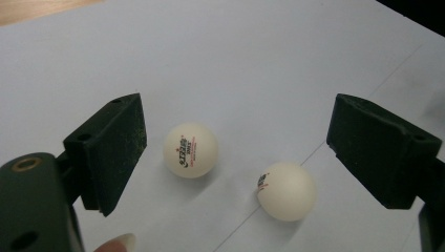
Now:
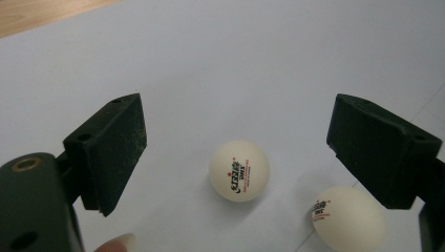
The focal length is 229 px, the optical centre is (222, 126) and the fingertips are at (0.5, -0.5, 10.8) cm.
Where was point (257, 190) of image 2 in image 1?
[206, 167]
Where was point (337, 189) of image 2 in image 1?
[279, 165]
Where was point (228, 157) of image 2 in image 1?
[178, 135]
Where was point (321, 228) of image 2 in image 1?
[262, 198]
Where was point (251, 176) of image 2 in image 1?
[197, 152]
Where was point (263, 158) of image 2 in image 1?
[212, 137]
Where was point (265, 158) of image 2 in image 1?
[213, 138]
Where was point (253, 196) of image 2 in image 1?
[202, 173]
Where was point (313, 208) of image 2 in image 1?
[257, 182]
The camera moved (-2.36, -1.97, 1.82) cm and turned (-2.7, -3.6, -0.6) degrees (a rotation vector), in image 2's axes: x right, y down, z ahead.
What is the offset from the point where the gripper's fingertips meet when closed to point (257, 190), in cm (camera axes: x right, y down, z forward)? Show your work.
Same point in image 1: (206, 167)
Lens distortion: small
Without the rotation = (206, 167) rotated by (2.7, 3.6, 0.6) degrees = (220, 156)
Disparity in x = 220 - 257 = -37 px
Pixels from centre = 220 - 222 = -2 px
Depth = (focal length × move right - pixels from centre × move ahead) / disparity = (229 × (-2.36) - (-2) × 1.82) / (-37) = (-540.44 - (-3.64)) / (-37) = -536.8 / (-37) = 14.5 cm
Right of the camera = (x - centre x) × depth / focal length = (257 - 222) × 14.5 / 229 = 2.2 cm
Down from the camera = (y - centre y) × depth / focal length = (190 - 126) × 14.5 / 229 = 4.1 cm
From the fingertips = (right, down, depth) - fingertips = (2.2, 4.1, 14.5) - (0.5, -0.5, 10.8) = (1.7, 4.6, 3.7) cm
Is that point where the fingertips would close? no
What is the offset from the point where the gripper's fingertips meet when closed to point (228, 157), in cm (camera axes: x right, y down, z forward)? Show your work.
Same point in image 1: (178, 135)
Lens distortion: small
Without the rotation = (178, 135) rotated by (2.7, 3.6, 0.6) degrees = (193, 124)
Disparity in x = 193 - 228 = -35 px
Pixels from centre = 193 - 222 = -29 px
Depth = (focal length × move right - pixels from centre × move ahead) / disparity = (229 × (-2.36) - (-29) × 1.82) / (-35) = (-540.44 - (-52.78)) / (-35) = -487.66 / (-35) = 13.9 cm
Right of the camera = (x - centre x) × depth / focal length = (228 - 222) × 13.9 / 229 = 0.4 cm
Down from the camera = (y - centre y) × depth / focal length = (157 - 126) × 13.9 / 229 = 1.9 cm
From the fingertips = (right, down, depth) - fingertips = (0.4, 1.9, 13.9) - (0.5, -0.5, 10.8) = (-0.1, 2.4, 3.1) cm
Is that point where the fingertips would close? no
